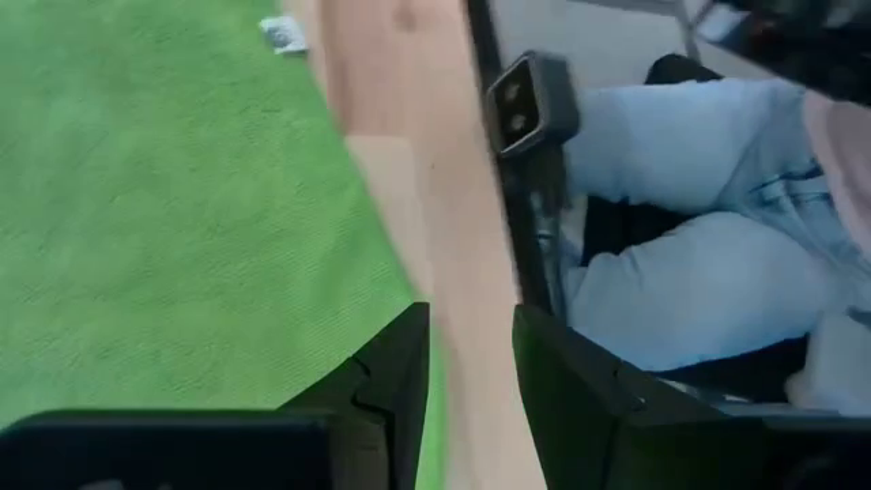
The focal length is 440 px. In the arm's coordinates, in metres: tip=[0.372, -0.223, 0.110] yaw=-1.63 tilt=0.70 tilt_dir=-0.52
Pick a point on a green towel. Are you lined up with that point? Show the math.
Green towel: at (204, 278)
Where the gripper would land if lowered vertically: (377, 347)
Offset right in the picture: about -0.080 m
Offset up in the picture: about 0.029 m
Picture right, in the arm's axes = (cos(yaw), sin(yaw)) = (cos(-1.63), sin(-1.63)) = (-0.059, -0.998)
Picture up, in the arm's axes = (-sin(yaw), cos(yaw)) = (0.998, -0.059)
Move = offset right * picture right + offset up * picture up = -0.080 * (-0.059, -0.998) + 0.029 * (0.998, -0.059) = (0.034, 0.078) m
Target = tip + move = (0.372, -0.223) + (0.034, 0.078) = (0.406, -0.145) m
Length of the move = sqrt(0.034^2 + 0.078^2) = 0.085 m
Lined up (within 0.02 m)? 0.085 >= 0.02, so no
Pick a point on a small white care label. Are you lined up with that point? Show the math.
Small white care label: at (282, 29)
Where the gripper would land if lowered vertically: (377, 347)
Offset right in the picture: about -0.058 m
Offset up in the picture: about 0.163 m
Picture right, in the arm's axes = (cos(yaw), sin(yaw)) = (cos(-1.63), sin(-1.63)) = (-0.059, -0.998)
Picture up, in the arm's axes = (-sin(yaw), cos(yaw)) = (0.998, -0.059)
Move = offset right * picture right + offset up * picture up = -0.058 * (-0.059, -0.998) + 0.163 * (0.998, -0.059) = (0.166, 0.048) m
Target = tip + move = (0.372, -0.223) + (0.166, 0.048) = (0.538, -0.175) m
Length of the move = sqrt(0.166^2 + 0.048^2) = 0.173 m
Lined up (within 0.02 m)? 0.173 >= 0.02, so no
